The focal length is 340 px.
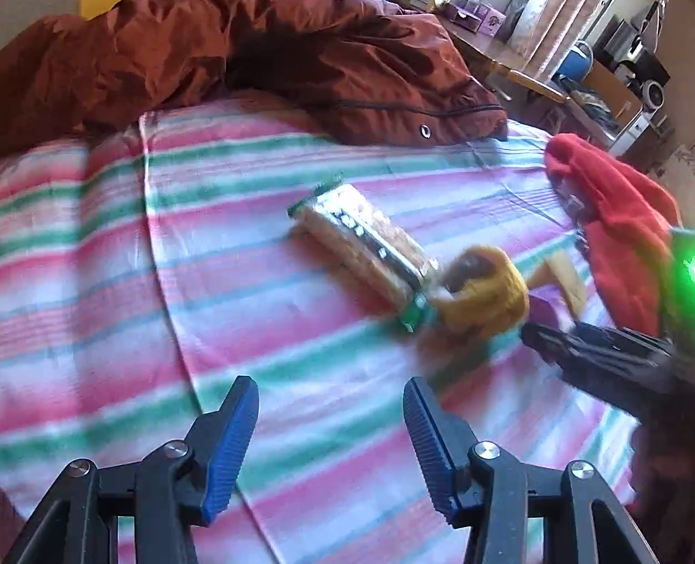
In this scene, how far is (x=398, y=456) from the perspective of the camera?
171 mm

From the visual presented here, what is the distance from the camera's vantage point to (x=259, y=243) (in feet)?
0.700

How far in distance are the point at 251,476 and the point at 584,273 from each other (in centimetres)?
40.9

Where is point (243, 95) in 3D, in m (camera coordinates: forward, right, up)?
(0.292, -0.100, 0.185)

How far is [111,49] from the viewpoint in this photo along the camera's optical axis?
156 millimetres

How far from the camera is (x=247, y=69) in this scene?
290 mm

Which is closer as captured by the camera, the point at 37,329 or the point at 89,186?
the point at 37,329

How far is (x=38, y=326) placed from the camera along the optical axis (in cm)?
13.7

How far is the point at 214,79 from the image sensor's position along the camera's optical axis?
0.263 m

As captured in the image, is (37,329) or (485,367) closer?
(37,329)

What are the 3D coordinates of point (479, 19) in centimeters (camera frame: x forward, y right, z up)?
(87.4, 47.3, 91.9)

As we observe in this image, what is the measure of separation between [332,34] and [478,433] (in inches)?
14.47

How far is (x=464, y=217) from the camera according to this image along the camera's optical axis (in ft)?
1.006

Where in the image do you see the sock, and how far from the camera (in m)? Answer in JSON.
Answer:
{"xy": [494, 294], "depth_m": 0.188}

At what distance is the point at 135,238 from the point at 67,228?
0.062 m

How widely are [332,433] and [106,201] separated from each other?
210mm

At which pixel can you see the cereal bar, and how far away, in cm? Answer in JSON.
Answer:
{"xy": [365, 243], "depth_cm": 22.1}

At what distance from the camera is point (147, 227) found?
0.189 m
